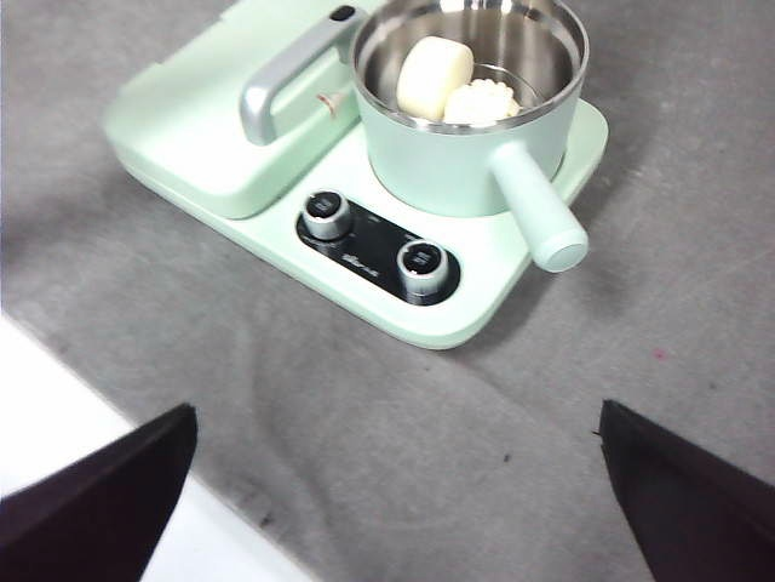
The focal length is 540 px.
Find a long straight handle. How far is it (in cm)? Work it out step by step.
Position in the image: (539, 206)
Edge pixels: (511, 143), (569, 268)
Size in the image = sqrt((569 - 511)^2 + (268 - 143)^2) = 138 px
Physical size ≈ 8.6 cm
Distance = focal length * physical size / size in the image = 540 * 8.6 / 138 = 33.7 cm
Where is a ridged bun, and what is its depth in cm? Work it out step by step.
Position in the image: (483, 102)
Edge pixels: (447, 102), (516, 102)
Size in the image = 516 - 447 = 69 px
Physical size ≈ 4.8 cm
Distance = focal length * physical size / size in the image = 540 * 4.8 / 69 = 37.6 cm
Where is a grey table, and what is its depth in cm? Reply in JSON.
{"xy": [365, 461], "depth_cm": 36.4}
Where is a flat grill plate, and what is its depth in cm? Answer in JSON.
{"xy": [207, 109], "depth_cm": 43.3}
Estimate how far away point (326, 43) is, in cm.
41.1
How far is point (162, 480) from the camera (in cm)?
10.8
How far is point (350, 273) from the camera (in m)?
0.38
